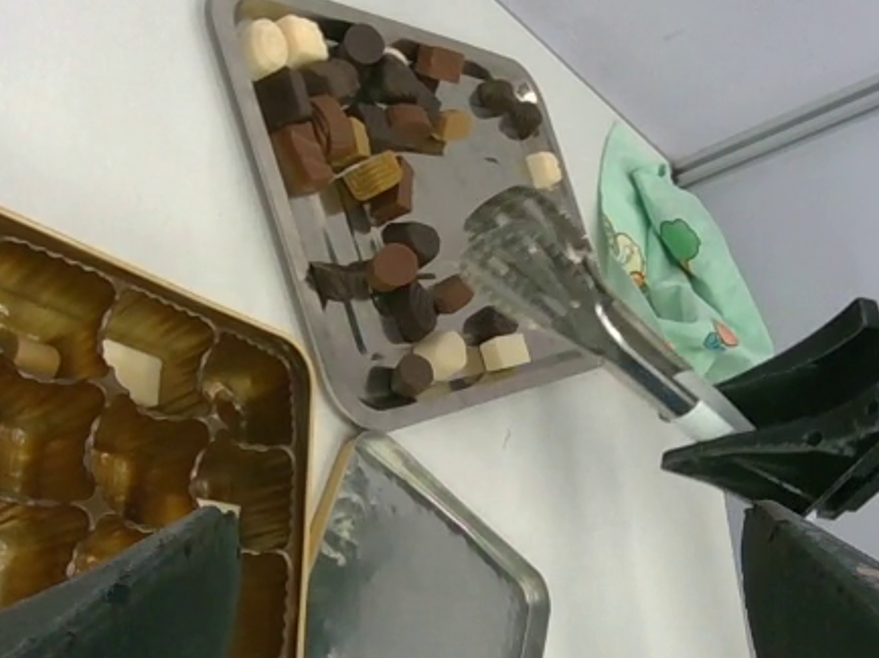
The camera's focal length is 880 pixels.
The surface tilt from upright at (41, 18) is 90°.
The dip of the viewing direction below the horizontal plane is 35°.
